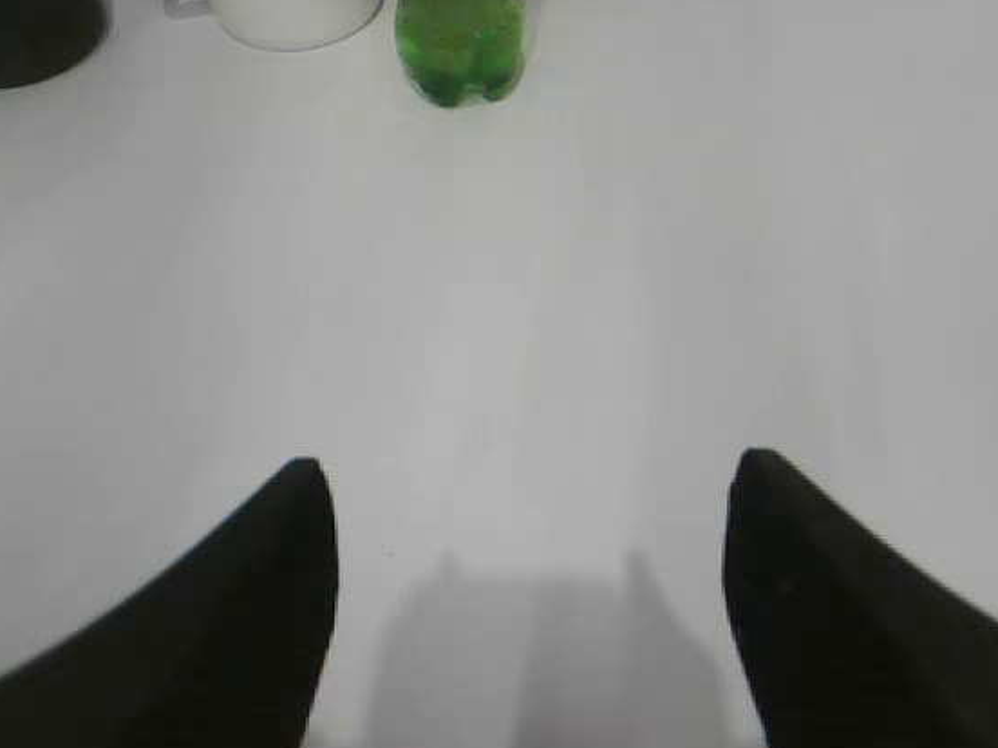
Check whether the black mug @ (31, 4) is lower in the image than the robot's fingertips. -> no
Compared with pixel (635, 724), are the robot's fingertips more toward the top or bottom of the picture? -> top
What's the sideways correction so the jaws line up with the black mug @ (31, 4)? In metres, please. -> left 0.212
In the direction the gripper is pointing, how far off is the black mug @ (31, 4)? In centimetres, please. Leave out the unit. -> 31.9
